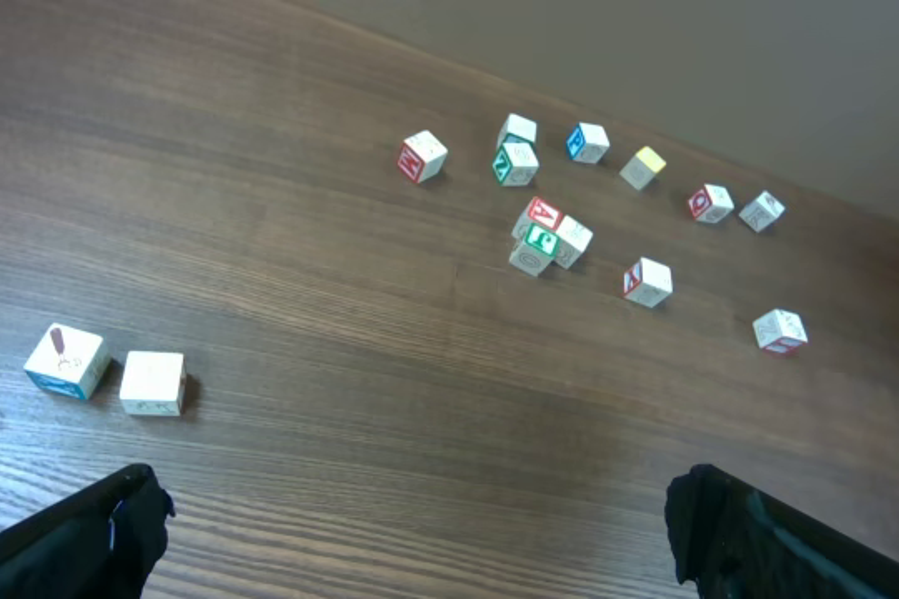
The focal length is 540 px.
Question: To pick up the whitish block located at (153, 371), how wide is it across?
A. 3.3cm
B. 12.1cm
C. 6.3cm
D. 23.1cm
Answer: A

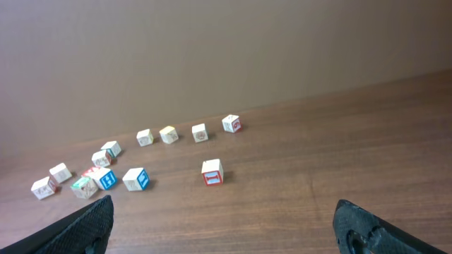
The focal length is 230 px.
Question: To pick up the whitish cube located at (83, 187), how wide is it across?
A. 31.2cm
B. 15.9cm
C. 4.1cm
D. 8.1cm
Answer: C

